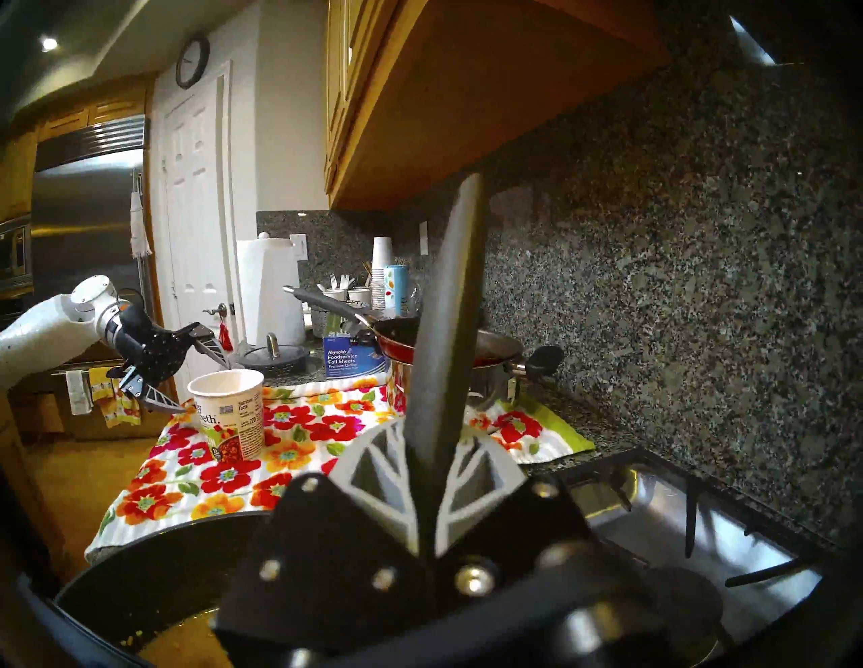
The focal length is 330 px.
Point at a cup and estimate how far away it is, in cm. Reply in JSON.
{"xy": [229, 400], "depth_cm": 34.4}
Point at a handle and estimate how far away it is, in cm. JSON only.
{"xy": [319, 300], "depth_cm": 53.6}
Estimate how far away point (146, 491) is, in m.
0.295
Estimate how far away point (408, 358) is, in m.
0.393
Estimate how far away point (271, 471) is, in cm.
35.4
